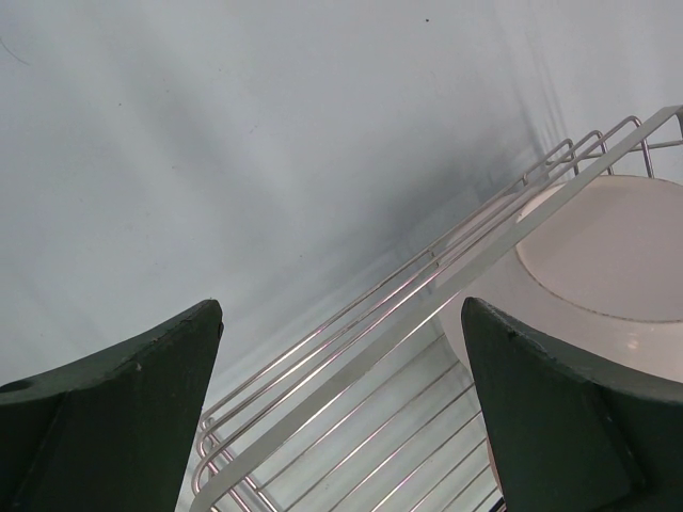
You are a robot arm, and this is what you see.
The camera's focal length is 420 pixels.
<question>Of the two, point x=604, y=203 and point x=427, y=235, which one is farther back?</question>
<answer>Point x=427, y=235</answer>
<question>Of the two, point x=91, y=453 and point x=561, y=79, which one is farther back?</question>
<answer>Point x=561, y=79</answer>
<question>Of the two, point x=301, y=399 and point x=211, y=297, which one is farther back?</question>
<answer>Point x=301, y=399</answer>
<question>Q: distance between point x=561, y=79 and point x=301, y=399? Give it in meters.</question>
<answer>0.359 metres</answer>
